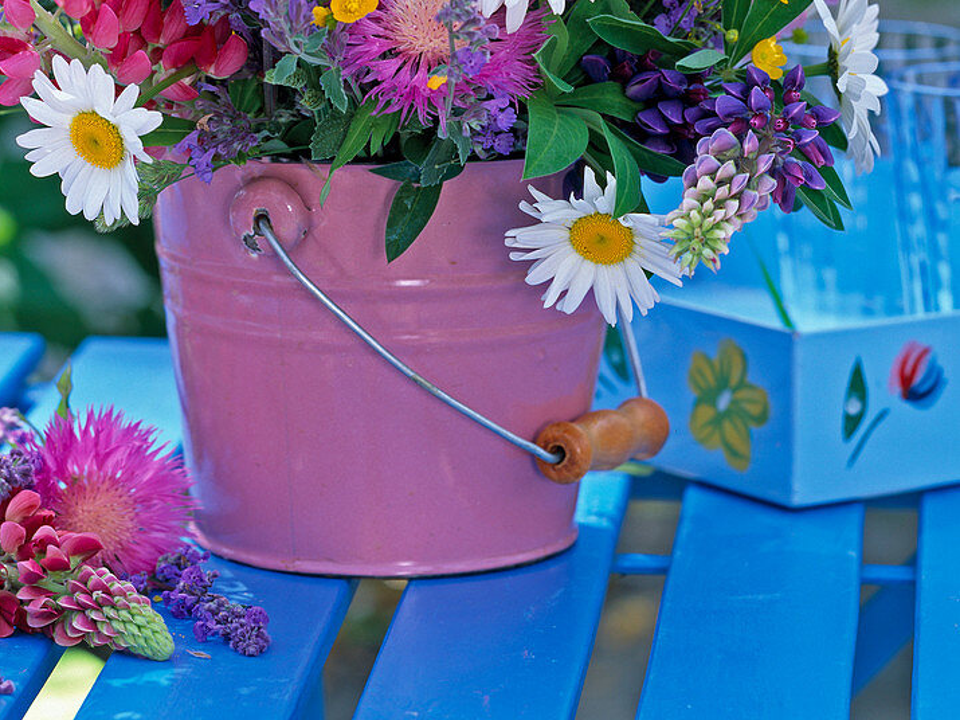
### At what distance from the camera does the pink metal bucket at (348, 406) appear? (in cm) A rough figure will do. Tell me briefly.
Around 75 cm.

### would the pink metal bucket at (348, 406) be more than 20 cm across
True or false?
False

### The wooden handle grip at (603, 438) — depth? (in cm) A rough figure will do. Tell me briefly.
About 76 cm from the camera.

